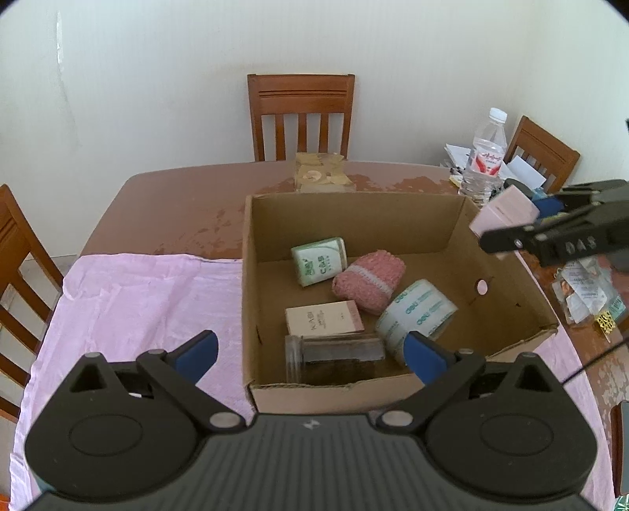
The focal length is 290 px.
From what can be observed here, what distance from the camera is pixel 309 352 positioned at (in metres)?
0.251

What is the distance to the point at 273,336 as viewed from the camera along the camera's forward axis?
0.308 meters

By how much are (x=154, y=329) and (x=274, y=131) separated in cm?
88.5

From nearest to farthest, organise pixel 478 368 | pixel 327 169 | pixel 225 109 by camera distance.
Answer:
pixel 478 368
pixel 327 169
pixel 225 109

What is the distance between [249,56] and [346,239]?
849mm

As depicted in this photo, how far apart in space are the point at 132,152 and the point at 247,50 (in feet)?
1.958

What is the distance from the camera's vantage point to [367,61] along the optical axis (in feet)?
2.850

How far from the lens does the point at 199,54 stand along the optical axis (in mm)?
758

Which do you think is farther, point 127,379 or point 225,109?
point 225,109

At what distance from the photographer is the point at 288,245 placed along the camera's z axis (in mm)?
365

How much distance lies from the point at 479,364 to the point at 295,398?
0.442 ft

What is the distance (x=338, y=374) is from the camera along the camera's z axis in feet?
0.833

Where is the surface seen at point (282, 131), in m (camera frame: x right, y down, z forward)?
(-0.106, -0.481, 0.980)

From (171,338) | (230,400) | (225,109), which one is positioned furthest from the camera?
(225,109)

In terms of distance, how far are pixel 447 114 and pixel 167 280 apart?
48.33 inches

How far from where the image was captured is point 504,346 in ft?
0.938

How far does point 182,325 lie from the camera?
30.6 centimetres

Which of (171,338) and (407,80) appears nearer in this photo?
(171,338)

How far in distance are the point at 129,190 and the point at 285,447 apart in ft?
2.058

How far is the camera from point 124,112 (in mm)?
830

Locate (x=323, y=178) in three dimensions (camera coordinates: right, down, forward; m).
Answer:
(0.018, -0.134, 0.447)

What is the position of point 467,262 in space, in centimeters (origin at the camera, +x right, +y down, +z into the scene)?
(21.2, -0.2, 36.0)

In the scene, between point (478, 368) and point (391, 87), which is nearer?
point (478, 368)
